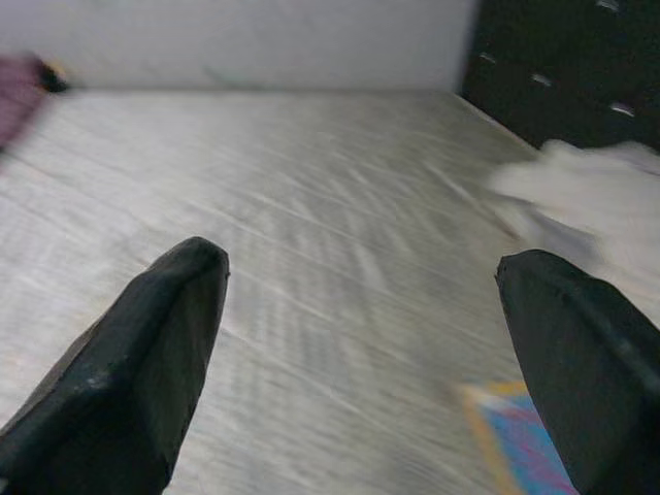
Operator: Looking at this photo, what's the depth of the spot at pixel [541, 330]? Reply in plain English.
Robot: Measured from the camera, the spot at pixel [541, 330] is 8.3 centimetres away.
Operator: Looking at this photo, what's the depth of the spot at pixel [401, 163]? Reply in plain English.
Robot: Measured from the camera, the spot at pixel [401, 163] is 98.8 centimetres away.
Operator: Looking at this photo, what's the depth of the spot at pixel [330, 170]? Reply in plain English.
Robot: Measured from the camera, the spot at pixel [330, 170] is 93.8 centimetres away.
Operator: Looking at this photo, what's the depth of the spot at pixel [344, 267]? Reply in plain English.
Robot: Measured from the camera, the spot at pixel [344, 267] is 66.7 centimetres away.
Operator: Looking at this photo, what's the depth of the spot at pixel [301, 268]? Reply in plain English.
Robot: Measured from the camera, the spot at pixel [301, 268] is 66.0 centimetres away.
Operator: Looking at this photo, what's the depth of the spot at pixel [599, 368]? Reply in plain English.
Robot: Measured from the camera, the spot at pixel [599, 368] is 6.6 centimetres away.
